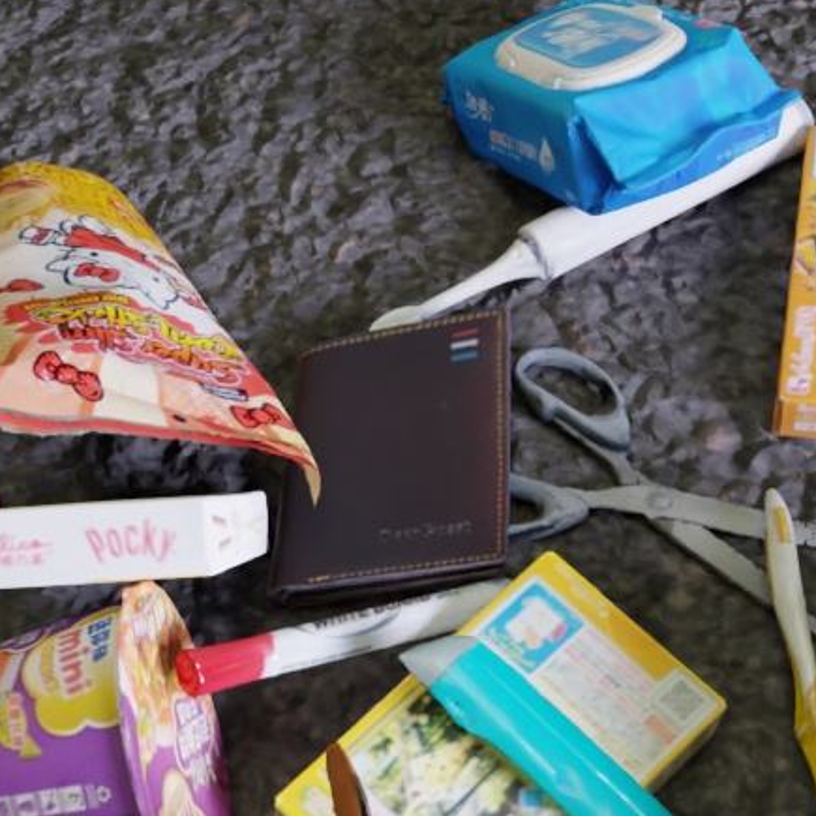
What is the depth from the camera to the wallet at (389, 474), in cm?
67.7
